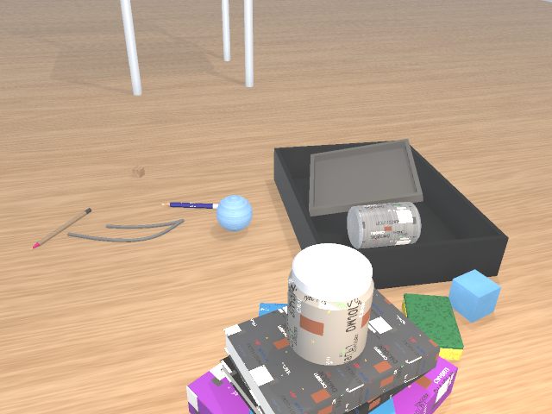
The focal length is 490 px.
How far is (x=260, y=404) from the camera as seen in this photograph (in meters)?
0.489

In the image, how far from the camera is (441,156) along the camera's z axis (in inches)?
47.32

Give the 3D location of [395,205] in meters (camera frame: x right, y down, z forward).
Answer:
(0.205, -0.002, 0.834)

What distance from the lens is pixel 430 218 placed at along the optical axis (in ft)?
3.087

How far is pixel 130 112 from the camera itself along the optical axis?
4.759 feet

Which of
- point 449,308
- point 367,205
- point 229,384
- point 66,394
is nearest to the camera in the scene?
point 229,384

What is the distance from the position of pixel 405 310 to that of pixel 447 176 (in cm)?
51.1

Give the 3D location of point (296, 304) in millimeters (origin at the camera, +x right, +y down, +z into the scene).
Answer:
(20, 95, 474)

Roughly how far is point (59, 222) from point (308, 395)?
25.63 inches

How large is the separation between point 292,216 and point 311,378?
446 mm

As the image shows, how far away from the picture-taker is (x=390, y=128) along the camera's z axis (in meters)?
1.360

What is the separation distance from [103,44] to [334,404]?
2186 millimetres

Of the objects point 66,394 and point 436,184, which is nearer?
point 66,394

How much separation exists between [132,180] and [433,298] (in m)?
0.683

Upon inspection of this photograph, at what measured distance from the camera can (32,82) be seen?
1.707 metres

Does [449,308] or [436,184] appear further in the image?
[436,184]

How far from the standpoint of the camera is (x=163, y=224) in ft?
2.977

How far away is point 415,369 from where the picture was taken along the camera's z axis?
51.5 cm

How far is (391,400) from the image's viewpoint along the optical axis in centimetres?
51.6

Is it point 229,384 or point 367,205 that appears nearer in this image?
point 229,384

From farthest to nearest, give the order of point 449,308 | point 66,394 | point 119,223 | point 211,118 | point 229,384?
point 211,118 → point 119,223 → point 449,308 → point 66,394 → point 229,384

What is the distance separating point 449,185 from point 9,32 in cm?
243.2

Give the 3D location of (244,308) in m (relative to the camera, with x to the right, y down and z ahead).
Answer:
(-0.047, 0.150, 0.720)
